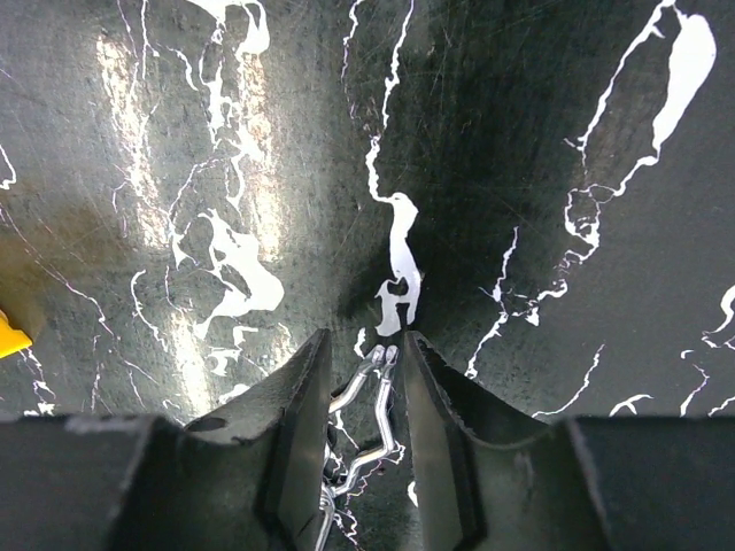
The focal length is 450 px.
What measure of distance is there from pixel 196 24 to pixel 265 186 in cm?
4.4

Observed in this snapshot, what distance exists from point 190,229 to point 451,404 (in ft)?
0.35

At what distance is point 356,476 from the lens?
0.673 feet

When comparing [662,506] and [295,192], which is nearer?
[662,506]

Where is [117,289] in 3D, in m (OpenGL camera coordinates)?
(-0.098, -0.004, -0.171)

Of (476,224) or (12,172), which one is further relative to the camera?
(12,172)

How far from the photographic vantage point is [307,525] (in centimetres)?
9.1

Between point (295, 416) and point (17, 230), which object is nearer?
point (295, 416)

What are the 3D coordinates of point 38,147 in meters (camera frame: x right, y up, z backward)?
(-0.107, 0.043, -0.142)

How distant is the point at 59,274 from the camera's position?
6.83 inches

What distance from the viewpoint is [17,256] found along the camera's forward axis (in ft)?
0.57

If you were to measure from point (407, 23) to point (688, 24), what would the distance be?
0.190ft

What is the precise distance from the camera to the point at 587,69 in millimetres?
99

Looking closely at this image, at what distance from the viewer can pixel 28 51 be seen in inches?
4.92

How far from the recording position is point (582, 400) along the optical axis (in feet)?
0.50

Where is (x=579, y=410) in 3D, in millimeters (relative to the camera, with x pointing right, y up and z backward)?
(72, -45, -155)

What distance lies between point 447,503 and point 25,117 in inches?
6.34

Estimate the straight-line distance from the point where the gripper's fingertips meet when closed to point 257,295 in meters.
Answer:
0.04

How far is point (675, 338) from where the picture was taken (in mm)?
131

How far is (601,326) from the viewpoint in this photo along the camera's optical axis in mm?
135

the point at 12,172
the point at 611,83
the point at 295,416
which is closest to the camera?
the point at 295,416

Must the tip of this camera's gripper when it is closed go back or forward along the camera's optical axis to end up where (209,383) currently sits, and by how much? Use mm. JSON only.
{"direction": "forward", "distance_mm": 42}

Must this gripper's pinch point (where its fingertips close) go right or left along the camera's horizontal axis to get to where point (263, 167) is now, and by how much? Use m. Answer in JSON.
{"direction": "left", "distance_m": 0.029}

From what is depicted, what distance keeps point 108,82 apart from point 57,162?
0.125 ft

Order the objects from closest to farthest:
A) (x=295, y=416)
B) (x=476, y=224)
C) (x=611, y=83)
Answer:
(x=295, y=416) → (x=611, y=83) → (x=476, y=224)

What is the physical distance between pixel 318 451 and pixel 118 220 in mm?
105

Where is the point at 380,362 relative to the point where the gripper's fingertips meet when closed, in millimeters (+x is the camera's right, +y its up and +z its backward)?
(5, -10, -12)
